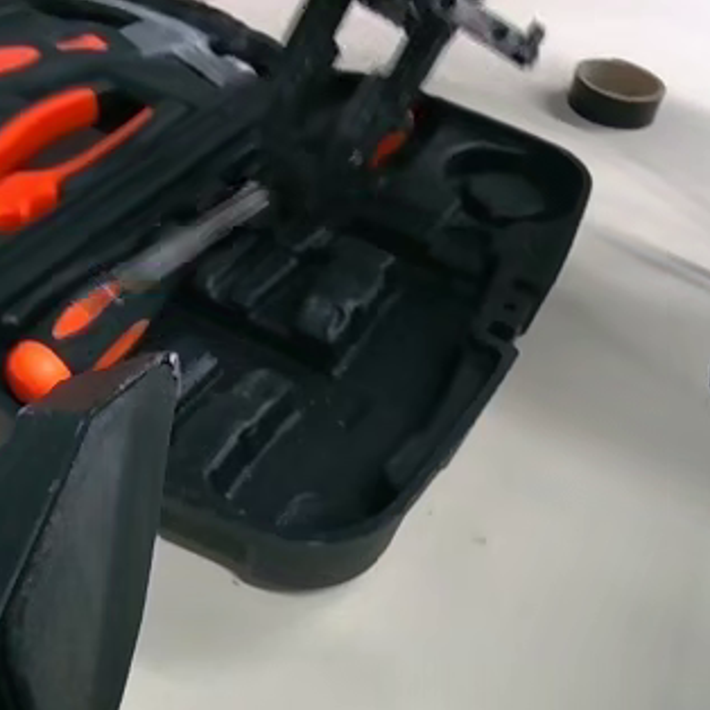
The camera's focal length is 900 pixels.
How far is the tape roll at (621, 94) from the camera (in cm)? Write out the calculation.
True size ≈ 4.3 cm
Edge pixels: (574, 81), (656, 105)
Apparent size = √((656 − 574)² + (105 − 81)²) = 85 px
Depth = focal length × true size ÷ apparent size = 900 × 4.3 ÷ 85 = 45.5 cm
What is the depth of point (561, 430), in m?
0.281
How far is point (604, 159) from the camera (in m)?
0.423
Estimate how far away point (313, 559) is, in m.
0.218
